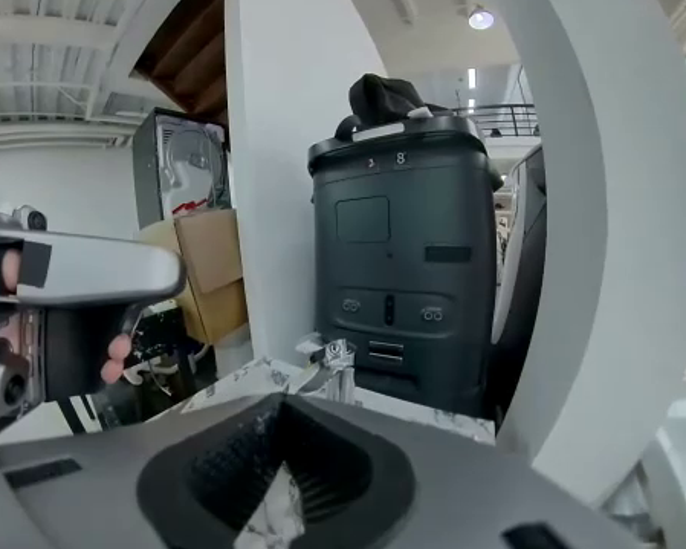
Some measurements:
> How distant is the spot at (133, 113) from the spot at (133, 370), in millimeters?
2695mm
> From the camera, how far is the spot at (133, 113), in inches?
61.8in
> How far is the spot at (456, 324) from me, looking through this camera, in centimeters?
59.4cm
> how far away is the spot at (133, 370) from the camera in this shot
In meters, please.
0.841m
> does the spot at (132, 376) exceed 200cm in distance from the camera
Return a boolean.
False
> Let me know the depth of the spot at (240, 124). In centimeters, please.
65.2cm
